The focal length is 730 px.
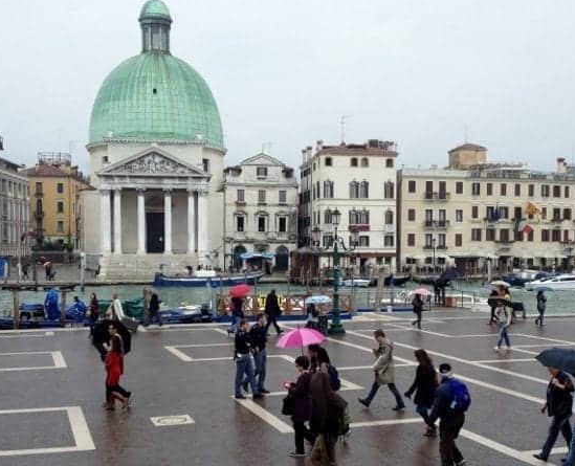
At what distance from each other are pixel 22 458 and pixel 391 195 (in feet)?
216

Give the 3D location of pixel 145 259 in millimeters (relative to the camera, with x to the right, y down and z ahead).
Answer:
(-14929, 2744, 76441)

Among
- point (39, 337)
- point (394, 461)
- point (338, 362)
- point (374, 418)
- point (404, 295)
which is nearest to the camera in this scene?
point (394, 461)

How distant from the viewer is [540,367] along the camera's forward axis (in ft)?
63.7

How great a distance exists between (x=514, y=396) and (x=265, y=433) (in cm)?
609

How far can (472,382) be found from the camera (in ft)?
56.4

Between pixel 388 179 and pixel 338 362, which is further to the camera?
pixel 388 179

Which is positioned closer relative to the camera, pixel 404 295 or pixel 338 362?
pixel 338 362

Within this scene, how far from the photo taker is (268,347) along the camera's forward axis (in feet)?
75.8

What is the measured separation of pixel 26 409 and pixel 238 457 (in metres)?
5.36

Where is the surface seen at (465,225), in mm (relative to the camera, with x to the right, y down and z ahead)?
(18442, -758, 75983)

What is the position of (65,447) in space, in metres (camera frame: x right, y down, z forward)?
(-3.54, 3.42, 11.60)

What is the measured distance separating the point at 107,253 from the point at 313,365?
6875 cm

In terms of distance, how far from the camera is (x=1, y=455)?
36.8 ft

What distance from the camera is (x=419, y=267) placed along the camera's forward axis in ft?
247

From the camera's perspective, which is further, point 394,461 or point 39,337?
point 39,337

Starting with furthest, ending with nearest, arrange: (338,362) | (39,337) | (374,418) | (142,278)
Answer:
(142,278), (39,337), (338,362), (374,418)

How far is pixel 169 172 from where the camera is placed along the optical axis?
3051 inches

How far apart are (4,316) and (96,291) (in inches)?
1137

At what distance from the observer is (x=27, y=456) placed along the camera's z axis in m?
11.2

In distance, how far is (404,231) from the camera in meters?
75.5

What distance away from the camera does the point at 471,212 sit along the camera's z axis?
76.1 m

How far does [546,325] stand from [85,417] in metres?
22.1
